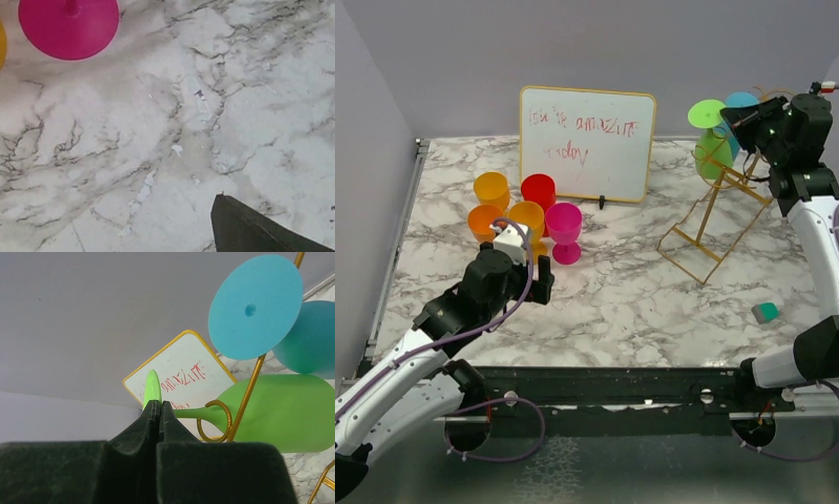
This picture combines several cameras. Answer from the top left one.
Q1. How much distance separates the camera from the spot at <292, 102> in meters?
A1. 0.371

Q2. 0.16 meters: is the spot at <326, 49> farther than that from the camera?
A2. yes

Q3. Distance of the spot at <252, 9> relative to the spot at <326, 49> in meters?
A3. 0.070

Q4. what is distance between the spot at <218, 230> and the spot at <292, 102>
Report lengths in meters.
A4. 0.244

Q5. Range to the spot at <14, 198> in meters?
A5. 0.294

Q6. Could you estimate how far the spot at <193, 18> is from the camera in meters?
A6. 0.364

Q7. Determine whether the spot at <218, 65> is positioned at a distance of less than 0.1 meters from the camera.
A7. no

